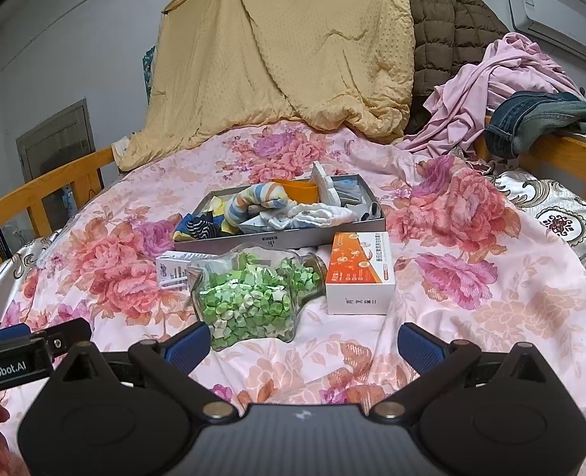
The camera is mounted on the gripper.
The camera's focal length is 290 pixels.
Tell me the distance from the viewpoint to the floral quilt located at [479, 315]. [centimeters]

24.6 cm.

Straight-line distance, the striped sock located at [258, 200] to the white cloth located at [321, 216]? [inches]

4.2 in.

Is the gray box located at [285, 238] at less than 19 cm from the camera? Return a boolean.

False

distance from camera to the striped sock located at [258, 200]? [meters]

0.448 m.

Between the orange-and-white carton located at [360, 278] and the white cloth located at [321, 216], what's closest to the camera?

The orange-and-white carton.

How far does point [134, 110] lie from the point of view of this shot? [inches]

53.6 in.

